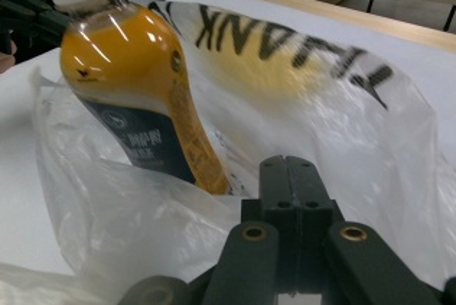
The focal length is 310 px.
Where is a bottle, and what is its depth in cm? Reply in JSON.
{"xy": [139, 99], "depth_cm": 14.6}
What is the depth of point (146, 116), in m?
0.153
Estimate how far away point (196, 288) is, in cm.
5.9
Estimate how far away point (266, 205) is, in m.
0.081
